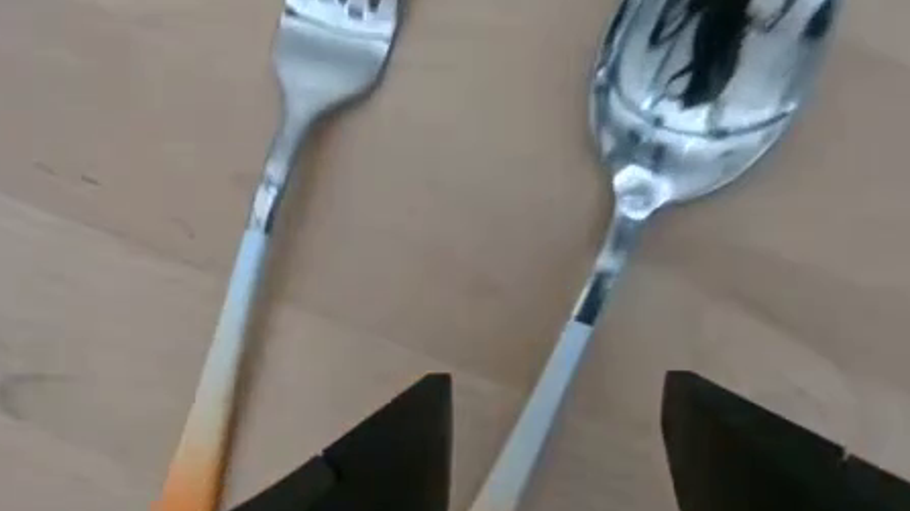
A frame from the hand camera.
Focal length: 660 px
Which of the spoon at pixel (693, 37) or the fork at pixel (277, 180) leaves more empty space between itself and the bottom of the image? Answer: the spoon
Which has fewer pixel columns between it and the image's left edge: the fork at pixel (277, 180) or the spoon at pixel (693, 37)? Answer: the fork
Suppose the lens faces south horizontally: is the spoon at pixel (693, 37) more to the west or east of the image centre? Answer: west
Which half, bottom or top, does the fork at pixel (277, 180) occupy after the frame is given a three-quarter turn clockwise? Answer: bottom
